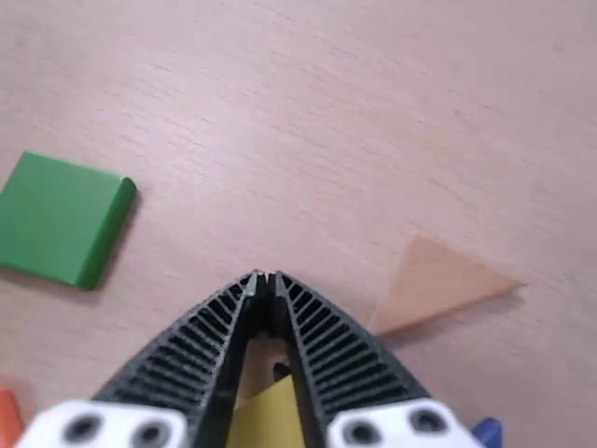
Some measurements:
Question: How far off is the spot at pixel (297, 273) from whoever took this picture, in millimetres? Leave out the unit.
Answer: 153

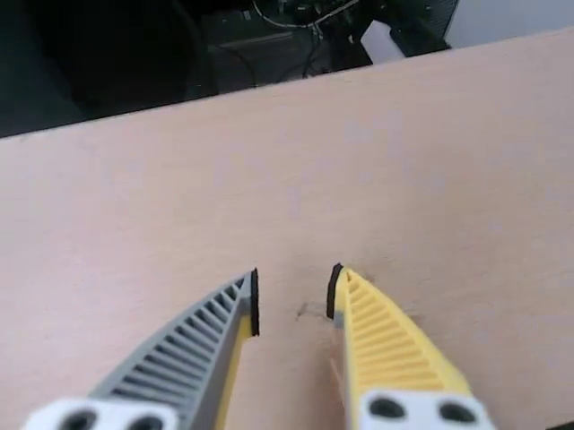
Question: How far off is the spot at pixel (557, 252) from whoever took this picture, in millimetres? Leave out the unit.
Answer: 166

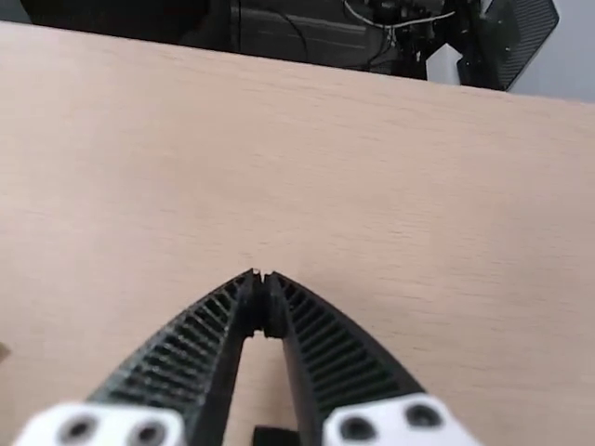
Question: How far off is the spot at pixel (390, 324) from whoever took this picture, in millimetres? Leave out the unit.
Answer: 144

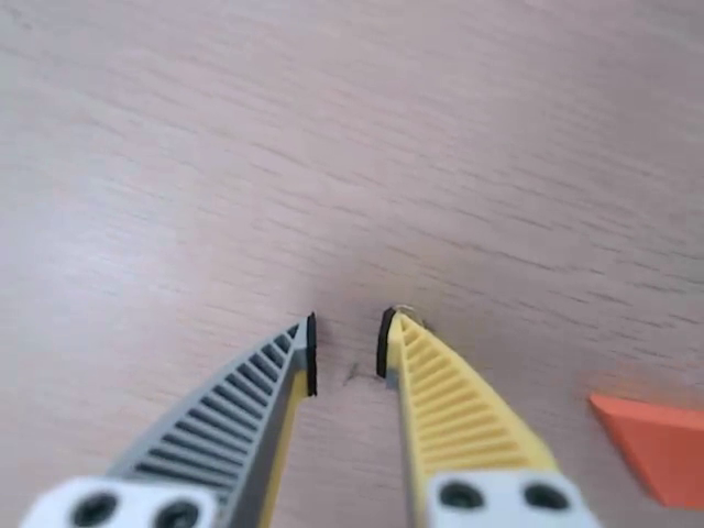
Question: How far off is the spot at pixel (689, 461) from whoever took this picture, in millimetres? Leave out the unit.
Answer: 121

